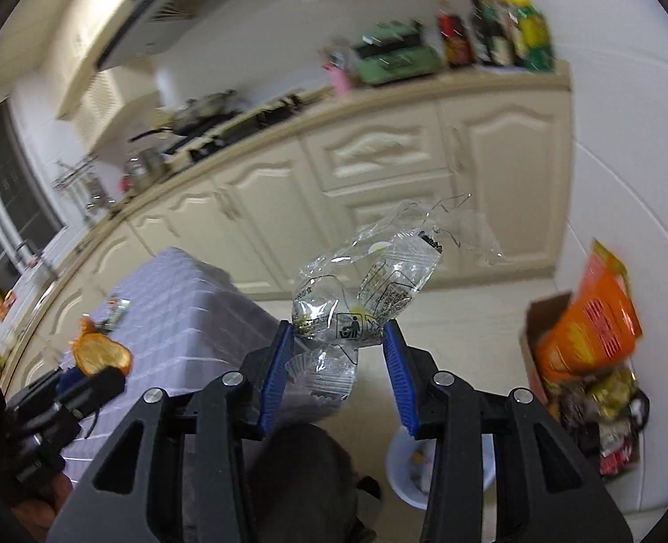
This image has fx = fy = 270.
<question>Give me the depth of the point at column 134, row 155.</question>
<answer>132.3 centimetres</answer>
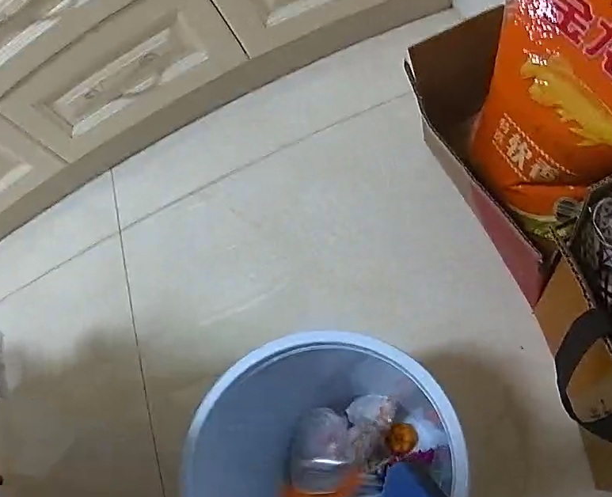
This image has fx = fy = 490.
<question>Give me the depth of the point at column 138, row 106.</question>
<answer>83.2 centimetres</answer>
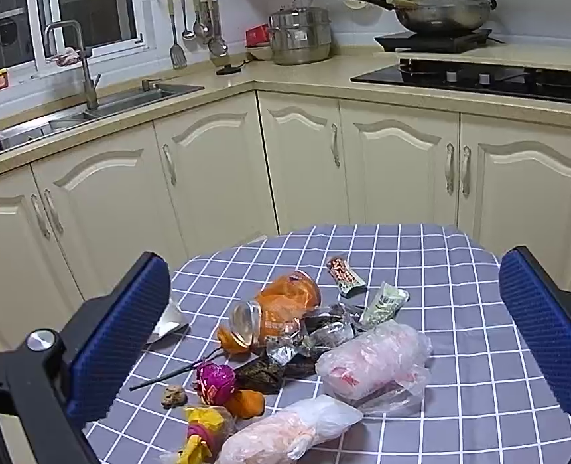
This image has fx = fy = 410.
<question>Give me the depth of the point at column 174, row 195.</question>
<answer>139.3 centimetres</answer>
